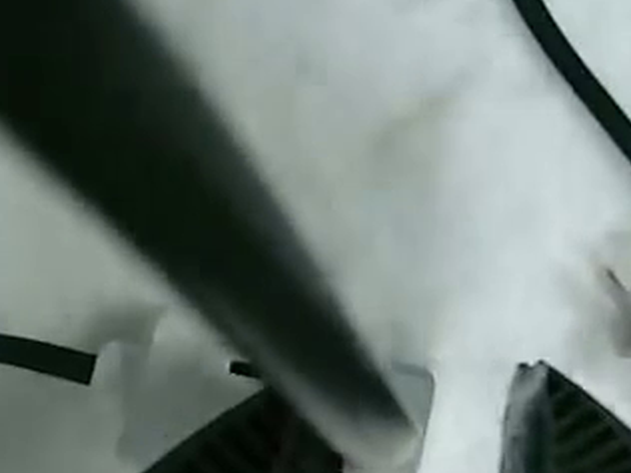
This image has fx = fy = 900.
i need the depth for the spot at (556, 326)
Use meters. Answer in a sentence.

It's about 0.162 m away.

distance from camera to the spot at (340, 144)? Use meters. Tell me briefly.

Maybe 0.168 m.

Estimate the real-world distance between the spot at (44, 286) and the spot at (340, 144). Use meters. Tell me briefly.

Roughly 0.059 m.

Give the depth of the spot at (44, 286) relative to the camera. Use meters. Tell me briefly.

0.166 m from the camera.

